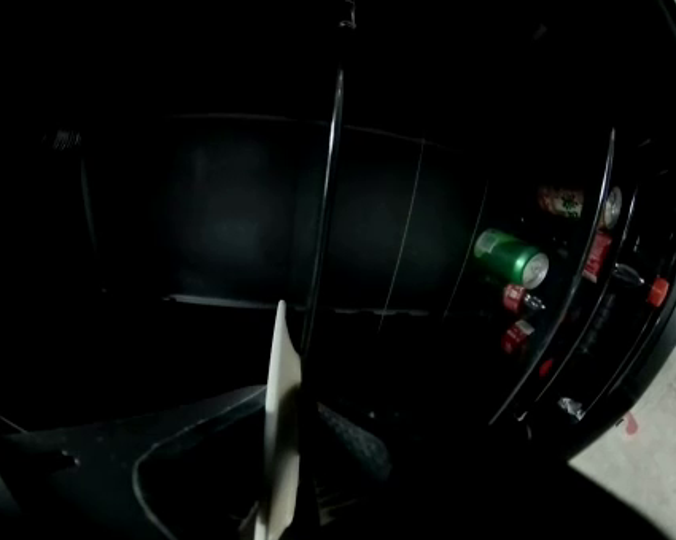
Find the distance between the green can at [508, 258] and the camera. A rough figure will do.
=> 36 cm
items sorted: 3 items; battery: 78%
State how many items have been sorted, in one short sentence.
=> 3 items have been sorted.
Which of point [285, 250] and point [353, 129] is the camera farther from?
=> point [285, 250]
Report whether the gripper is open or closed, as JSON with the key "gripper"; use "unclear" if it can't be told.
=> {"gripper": "unclear"}
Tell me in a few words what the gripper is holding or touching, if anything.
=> Nothing that can be made out
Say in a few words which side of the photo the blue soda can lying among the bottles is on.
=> The right, but it's green
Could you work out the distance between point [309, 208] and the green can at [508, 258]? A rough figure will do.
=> 32 cm
